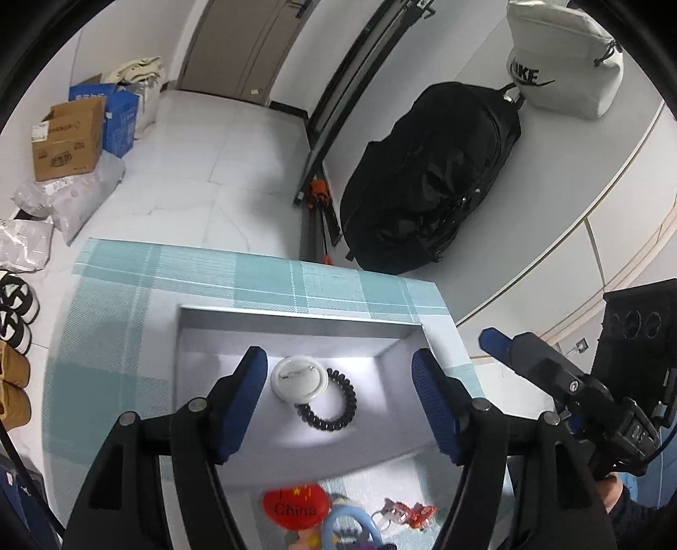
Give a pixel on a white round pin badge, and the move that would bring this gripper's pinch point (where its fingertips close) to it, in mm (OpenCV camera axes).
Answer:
(299, 378), offset (-28, 31, 53)

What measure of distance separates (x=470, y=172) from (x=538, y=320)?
0.605 meters

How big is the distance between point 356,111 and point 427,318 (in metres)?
1.145

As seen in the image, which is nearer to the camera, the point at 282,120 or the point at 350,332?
the point at 350,332

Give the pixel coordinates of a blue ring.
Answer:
(349,529)

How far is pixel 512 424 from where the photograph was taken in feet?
0.206

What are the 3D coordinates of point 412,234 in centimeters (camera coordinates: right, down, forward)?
(13.8, -10.1, 46.3)

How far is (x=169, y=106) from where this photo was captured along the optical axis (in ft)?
3.814

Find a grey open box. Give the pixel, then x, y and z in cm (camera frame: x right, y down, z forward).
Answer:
(295,325), at (-2.7, 2.3, 16.4)

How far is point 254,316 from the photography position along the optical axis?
14.6 centimetres

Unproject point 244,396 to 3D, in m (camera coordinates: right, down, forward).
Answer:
(-0.034, 0.039, 0.084)

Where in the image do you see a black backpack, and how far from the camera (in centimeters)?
(427, 177), 38.9 centimeters

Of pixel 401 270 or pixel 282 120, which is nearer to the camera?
pixel 401 270

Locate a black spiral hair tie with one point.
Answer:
(327,401)

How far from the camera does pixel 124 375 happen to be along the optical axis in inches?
4.99

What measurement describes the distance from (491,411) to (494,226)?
0.457m

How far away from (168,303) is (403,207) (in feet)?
1.306

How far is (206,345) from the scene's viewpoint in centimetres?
15.8

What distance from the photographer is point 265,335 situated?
165 millimetres

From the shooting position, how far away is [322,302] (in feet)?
0.844

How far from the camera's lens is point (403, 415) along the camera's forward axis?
20.3cm

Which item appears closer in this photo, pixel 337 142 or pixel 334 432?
pixel 334 432
